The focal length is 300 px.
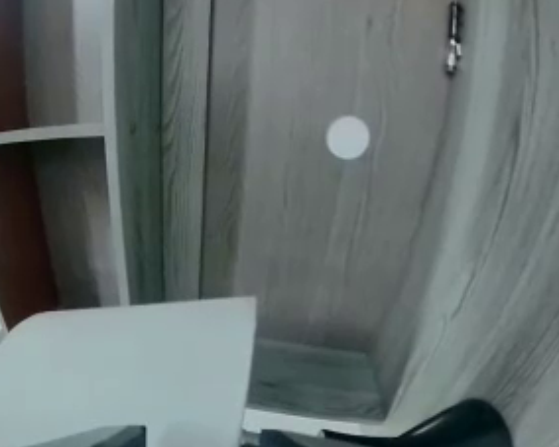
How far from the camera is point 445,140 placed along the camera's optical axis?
35.2 cm

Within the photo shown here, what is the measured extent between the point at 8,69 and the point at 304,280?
500 mm

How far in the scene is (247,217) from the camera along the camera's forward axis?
1.268 feet

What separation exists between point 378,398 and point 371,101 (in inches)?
14.81

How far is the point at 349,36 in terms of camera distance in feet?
1.073

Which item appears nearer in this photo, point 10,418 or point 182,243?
point 10,418

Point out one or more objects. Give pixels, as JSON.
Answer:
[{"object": "shade", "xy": [128, 365]}]

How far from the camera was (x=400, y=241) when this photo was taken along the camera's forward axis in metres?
0.401

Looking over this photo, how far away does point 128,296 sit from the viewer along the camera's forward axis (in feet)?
0.894

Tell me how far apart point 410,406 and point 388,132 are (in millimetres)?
314

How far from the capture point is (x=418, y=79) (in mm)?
342

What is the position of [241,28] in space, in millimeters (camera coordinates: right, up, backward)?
(-33, 222, -319)

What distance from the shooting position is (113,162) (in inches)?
9.11

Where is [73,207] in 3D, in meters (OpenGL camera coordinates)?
(-0.299, 0.035, -0.375)

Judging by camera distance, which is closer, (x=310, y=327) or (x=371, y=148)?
(x=371, y=148)

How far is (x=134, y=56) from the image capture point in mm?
244

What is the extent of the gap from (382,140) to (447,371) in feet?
0.846

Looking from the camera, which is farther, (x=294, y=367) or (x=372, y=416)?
(x=294, y=367)
